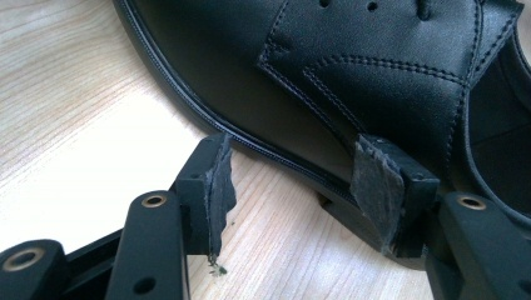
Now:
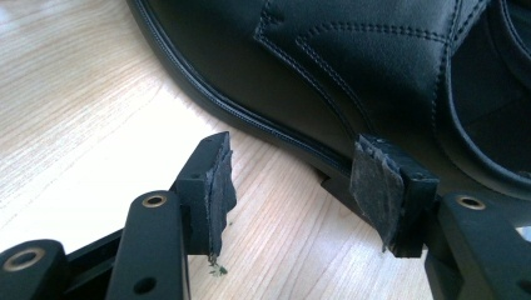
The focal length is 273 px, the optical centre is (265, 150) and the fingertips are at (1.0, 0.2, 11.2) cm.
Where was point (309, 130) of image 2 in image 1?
[312, 157]
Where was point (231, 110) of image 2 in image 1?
[230, 133]
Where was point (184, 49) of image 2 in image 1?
[181, 70]
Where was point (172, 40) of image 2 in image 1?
[168, 60]
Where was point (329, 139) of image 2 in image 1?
[334, 168]
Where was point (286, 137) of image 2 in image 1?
[288, 162]
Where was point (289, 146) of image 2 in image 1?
[290, 170]
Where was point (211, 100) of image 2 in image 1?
[209, 123]
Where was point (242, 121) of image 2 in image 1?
[242, 144]
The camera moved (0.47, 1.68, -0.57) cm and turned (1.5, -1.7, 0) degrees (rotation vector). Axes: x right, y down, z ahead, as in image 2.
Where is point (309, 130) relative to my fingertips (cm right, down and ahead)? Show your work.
In image 1: (312, 157)
Lens distortion: small
Corrected for the turn = (312, 157) rotated by (-1.5, 1.7, 0) degrees = (320, 164)
Shift in y = 164 − 130 = 34 px
Pixels from centre = 164 − 150 = 14 px
Depth = (focal length × move down − pixels from centre × move ahead) / shift = (273 × 1.68 − 14 × (-0.57)) / 34 = (458.64 − (-7.98)) / 34 = 466.62 / 34 = 13.7 cm
Right of the camera = (x − centre x) × depth / focal length = (309 − 265) × 13.7 / 273 = 2.2 cm
Down from the camera = (y − centre y) × depth / focal length = (130 − 150) × 13.7 / 273 = -1.0 cm
Offset = (right, down, depth) − fingertips = (2.2, -1.0, 13.7) − (1.0, 0.2, 11.2) = (1.2, -1.2, 2.5) cm
Between the fingers? no
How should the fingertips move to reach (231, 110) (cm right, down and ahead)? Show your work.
In image 1: (230, 133)
Lens distortion: small
Corrected for the turn = (230, 133) rotated by (-1.5, 1.7, 0) degrees = (238, 140)
Shift in y = 140 − 110 = 30 px
Pixels from centre = 140 − 150 = -10 px
Depth = (focal length × move down − pixels from centre × move ahead) / shift = (273 × 1.68 − (-10) × (-0.57)) / 30 = (458.64 − 5.7) / 30 = 452.94 / 30 = 15.1 cm
Right of the camera = (x − centre x) × depth / focal length = (231 − 265) × 15.1 / 273 = -1.9 cm
Down from the camera = (y − centre y) × depth / focal length = (110 − 150) × 15.1 / 273 = -2.2 cm
Offset = (right, down, depth) − fingertips = (-1.9, -2.2, 15.1) − (1.0, 0.2, 11.2) = (-2.9, -2.4, 3.9) cm
Between the fingers? no
